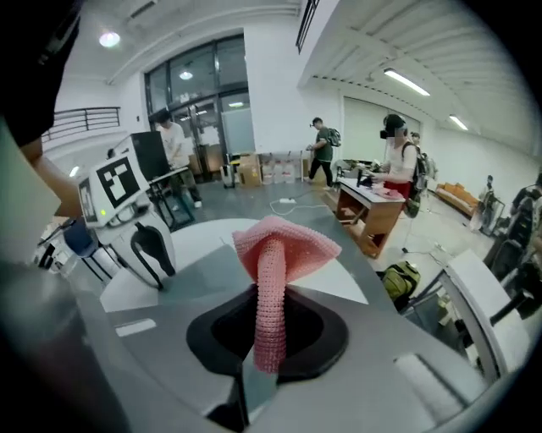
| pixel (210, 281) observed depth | 181 millimetres |
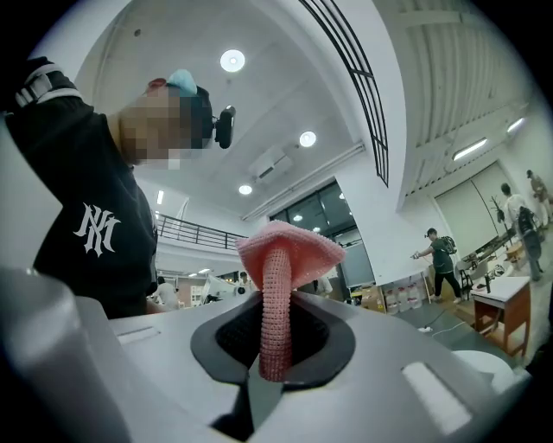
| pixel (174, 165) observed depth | 4496 millimetres |
